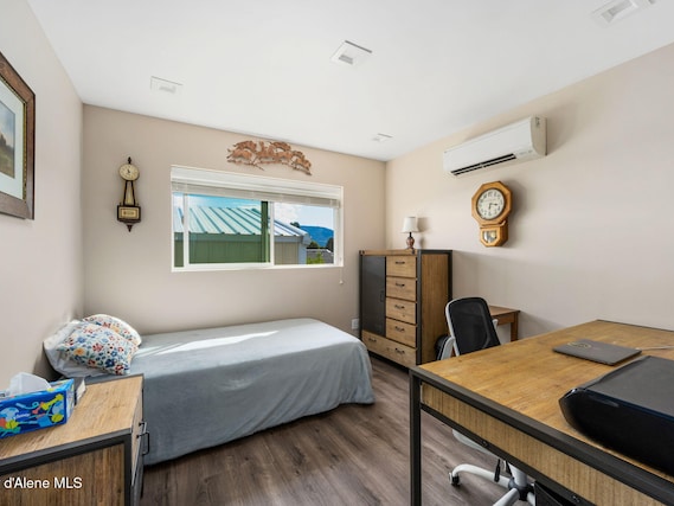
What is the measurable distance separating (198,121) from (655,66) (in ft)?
11.5

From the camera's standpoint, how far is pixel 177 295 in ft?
9.44

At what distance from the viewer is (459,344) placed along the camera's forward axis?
1584mm

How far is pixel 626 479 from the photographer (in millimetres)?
647

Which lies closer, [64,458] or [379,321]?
[64,458]

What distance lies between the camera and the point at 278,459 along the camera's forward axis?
187 centimetres

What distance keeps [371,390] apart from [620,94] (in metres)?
2.81

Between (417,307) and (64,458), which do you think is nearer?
(64,458)

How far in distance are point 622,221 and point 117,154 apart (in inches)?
157

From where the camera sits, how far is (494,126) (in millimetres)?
2776

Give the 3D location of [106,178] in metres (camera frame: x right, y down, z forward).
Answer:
(-2.00, -0.65, 2.61)

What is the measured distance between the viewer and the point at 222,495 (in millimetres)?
1585

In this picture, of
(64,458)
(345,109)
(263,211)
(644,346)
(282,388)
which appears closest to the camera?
(64,458)

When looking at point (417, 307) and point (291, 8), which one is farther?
point (417, 307)

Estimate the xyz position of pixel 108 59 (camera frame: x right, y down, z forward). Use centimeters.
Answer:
(-150, -127, 197)

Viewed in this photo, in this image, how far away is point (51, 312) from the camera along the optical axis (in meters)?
1.78

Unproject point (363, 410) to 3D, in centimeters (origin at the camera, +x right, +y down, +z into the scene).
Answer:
(21, 128, 243)

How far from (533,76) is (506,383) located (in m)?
2.20

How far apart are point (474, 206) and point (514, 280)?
2.54 feet

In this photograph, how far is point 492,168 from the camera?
9.18ft

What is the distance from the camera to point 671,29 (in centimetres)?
169

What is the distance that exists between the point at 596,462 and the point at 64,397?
1.73 metres

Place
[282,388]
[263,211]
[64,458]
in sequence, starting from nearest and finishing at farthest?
1. [64,458]
2. [282,388]
3. [263,211]
